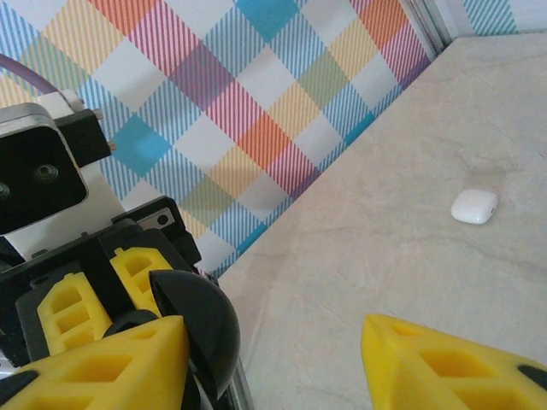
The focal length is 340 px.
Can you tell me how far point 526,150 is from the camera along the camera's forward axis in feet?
1.38

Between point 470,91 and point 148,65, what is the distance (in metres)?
0.55

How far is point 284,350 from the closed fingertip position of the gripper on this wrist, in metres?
0.43

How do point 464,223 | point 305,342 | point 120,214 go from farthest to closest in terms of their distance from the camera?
point 305,342 → point 464,223 → point 120,214

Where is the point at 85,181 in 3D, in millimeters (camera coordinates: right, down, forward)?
(-81, -11, 147)

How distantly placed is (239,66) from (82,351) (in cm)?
62.9

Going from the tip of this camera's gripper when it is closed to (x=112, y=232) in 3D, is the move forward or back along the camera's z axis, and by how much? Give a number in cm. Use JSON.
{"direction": "forward", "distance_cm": 6.6}

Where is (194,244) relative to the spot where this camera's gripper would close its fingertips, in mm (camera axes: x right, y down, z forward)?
(-46, -12, 106)

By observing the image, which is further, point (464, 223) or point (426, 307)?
point (464, 223)

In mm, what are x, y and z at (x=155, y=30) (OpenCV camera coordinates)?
(-192, -297, 563)

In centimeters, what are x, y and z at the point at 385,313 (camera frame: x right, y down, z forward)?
(14.5, 13.3, 41.6)

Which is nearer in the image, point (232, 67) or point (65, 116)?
point (65, 116)

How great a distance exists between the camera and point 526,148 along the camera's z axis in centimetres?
42.1

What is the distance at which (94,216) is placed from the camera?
16.9 cm

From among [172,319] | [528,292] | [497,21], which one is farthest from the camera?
[497,21]

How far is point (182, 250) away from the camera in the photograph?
195 mm

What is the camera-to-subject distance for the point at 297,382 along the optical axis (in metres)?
0.44

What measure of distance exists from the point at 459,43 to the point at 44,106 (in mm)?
747

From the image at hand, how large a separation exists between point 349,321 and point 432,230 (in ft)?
0.54

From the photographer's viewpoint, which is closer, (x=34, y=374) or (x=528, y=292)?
(x=34, y=374)

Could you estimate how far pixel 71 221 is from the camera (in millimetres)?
162

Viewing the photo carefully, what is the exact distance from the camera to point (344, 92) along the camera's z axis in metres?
0.71

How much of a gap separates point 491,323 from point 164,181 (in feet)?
1.86

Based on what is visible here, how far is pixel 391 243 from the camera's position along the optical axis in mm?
476

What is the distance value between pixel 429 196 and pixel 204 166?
41.7cm

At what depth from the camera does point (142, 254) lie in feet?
0.48

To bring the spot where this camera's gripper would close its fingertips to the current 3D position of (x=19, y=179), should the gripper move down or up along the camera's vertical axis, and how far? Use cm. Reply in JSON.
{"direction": "up", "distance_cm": 4.5}
